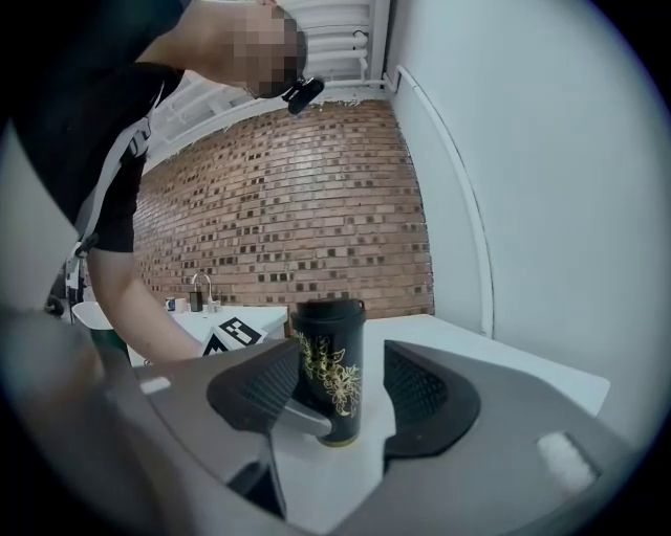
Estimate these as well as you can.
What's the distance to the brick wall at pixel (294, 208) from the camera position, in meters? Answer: 0.899 meters
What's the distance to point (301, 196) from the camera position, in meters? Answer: 0.905 meters
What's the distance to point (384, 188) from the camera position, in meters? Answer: 0.886 meters
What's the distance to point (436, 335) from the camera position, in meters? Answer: 0.480 meters
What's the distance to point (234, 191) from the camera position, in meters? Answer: 0.937 meters
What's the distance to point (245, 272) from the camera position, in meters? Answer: 0.880 meters
